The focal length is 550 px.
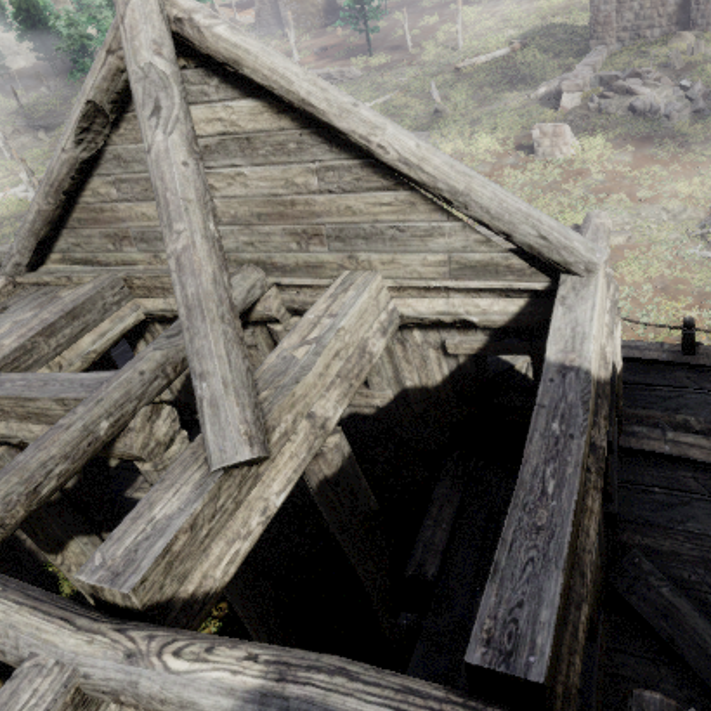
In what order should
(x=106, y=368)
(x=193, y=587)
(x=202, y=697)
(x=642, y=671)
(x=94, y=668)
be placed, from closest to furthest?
(x=202, y=697) < (x=94, y=668) < (x=193, y=587) < (x=642, y=671) < (x=106, y=368)

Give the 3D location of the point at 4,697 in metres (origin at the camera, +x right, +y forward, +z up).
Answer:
(-1.81, 3.33, -1.79)

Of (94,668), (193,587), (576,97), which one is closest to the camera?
(94,668)

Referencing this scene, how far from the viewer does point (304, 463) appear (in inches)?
200

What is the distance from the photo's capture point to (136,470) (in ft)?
30.8

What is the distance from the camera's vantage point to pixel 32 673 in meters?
3.40

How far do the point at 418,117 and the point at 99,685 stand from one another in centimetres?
3031

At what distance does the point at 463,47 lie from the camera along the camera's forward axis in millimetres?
42146

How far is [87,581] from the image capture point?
383 cm

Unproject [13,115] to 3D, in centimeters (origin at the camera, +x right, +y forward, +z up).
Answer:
(-3815, 6722, 2758)

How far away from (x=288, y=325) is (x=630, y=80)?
2056 cm

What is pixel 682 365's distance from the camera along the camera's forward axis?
839cm

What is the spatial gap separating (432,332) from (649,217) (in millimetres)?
12172

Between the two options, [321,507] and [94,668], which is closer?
[94,668]

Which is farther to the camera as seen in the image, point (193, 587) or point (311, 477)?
point (311, 477)

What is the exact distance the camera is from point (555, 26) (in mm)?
35780

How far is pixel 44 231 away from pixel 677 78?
24850 millimetres

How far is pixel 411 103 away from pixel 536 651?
1270 inches

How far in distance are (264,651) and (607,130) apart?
21.7 metres

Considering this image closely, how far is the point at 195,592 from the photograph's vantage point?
4098 millimetres

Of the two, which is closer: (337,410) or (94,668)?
(94,668)

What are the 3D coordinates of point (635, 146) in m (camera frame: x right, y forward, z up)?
(10.12, 18.41, 7.57)

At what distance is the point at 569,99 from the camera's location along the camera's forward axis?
21.7m
